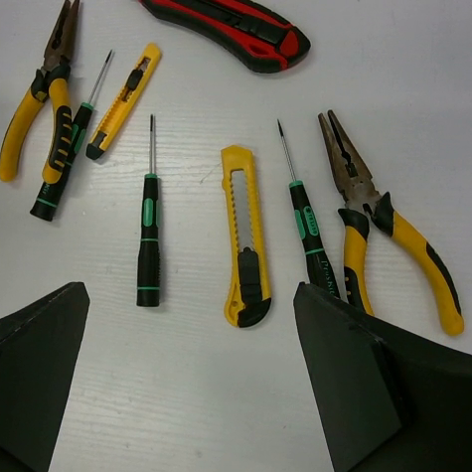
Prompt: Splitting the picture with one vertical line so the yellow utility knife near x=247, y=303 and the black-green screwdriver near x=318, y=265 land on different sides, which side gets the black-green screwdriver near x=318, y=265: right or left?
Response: right

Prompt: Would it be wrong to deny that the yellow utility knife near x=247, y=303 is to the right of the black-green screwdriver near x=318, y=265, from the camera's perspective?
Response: no

